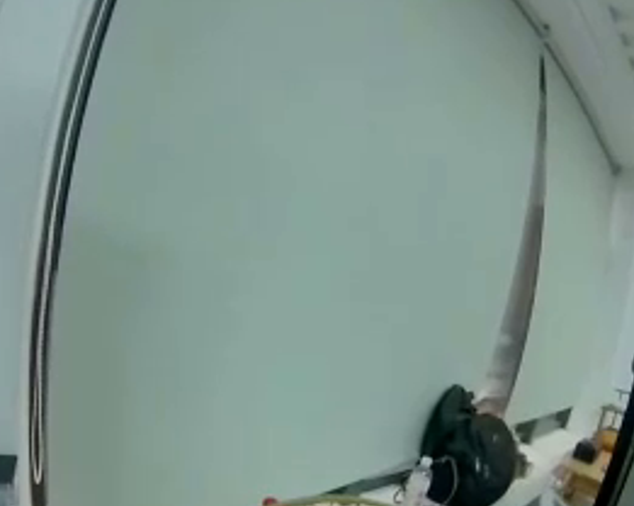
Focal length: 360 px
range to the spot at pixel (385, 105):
984 millimetres.
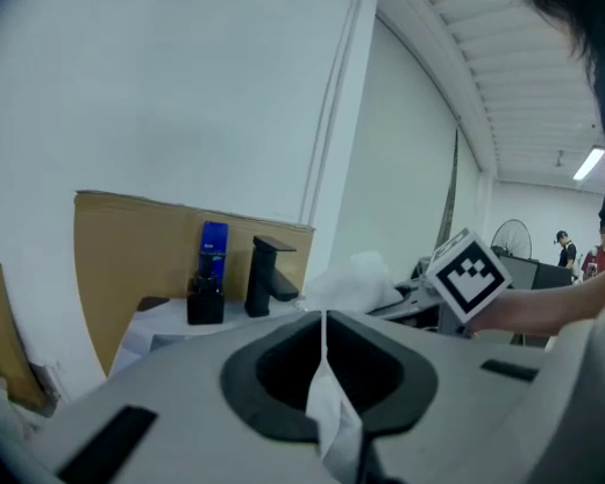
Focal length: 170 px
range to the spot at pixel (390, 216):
1012 millimetres.
